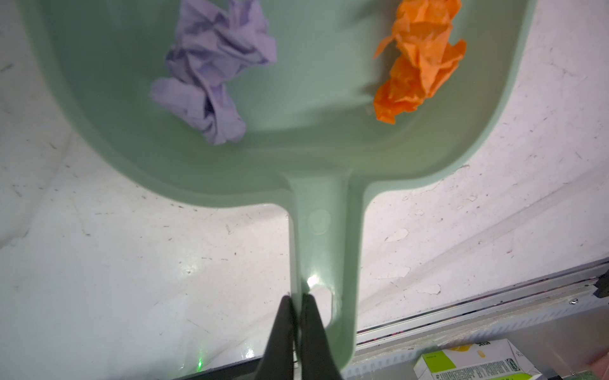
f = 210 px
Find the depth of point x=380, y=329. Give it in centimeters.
Estimated at 25.2 cm.

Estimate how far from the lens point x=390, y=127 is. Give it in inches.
Its depth is about 4.1 in.

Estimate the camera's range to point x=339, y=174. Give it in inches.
Point x=339, y=174 sits about 3.2 in away.

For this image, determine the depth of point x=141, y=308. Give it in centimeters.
Approximately 16.2 cm.

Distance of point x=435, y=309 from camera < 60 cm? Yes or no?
yes

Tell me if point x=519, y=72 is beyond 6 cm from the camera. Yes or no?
yes

